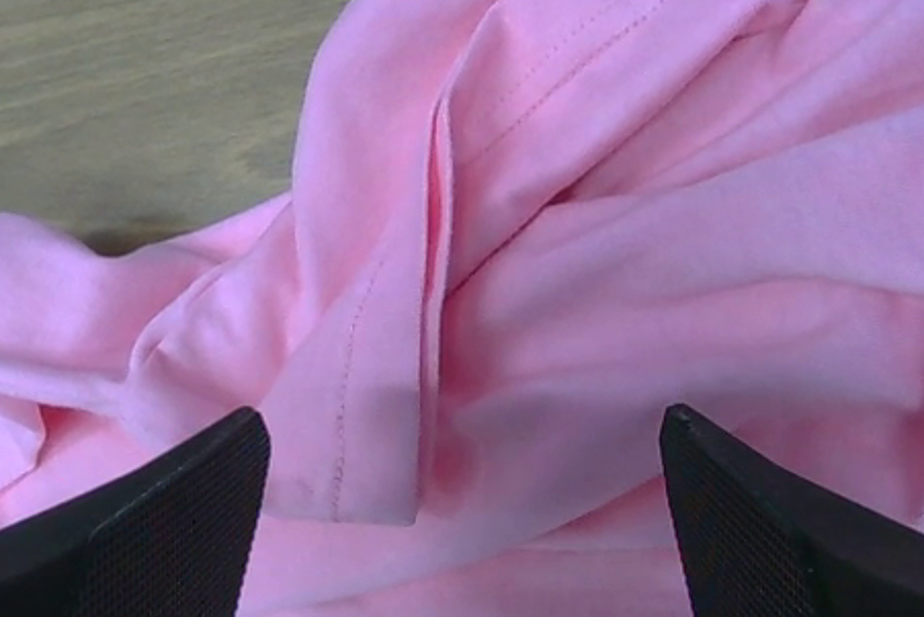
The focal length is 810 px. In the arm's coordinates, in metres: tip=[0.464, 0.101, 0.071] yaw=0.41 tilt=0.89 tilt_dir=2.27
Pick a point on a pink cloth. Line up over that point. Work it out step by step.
Pink cloth: pixel (742, 119)
Going straight down, the gripper lands at: (501, 405)
Gap right in the picture ~ 0.050 m
Gap up in the picture ~ 0.059 m
Picture right, in the arm's axes = (cos(yaw), sin(yaw)) = (cos(0.41), sin(0.41)) = (0.917, 0.399)
Picture up, in the arm's axes = (-sin(yaw), cos(yaw)) = (-0.399, 0.917)
Move = gap right * picture right + gap up * picture up = 0.050 * (0.917, 0.399) + 0.059 * (-0.399, 0.917) = (0.022, 0.074) m
Goal = tip + move = (0.464, 0.101) + (0.022, 0.074) = (0.486, 0.175) m
Distance to move = sqrt(0.022**2 + 0.074**2) = 0.077 m
Lined up before moving (within 0.02 m)? 0.077 >= 0.02, so no
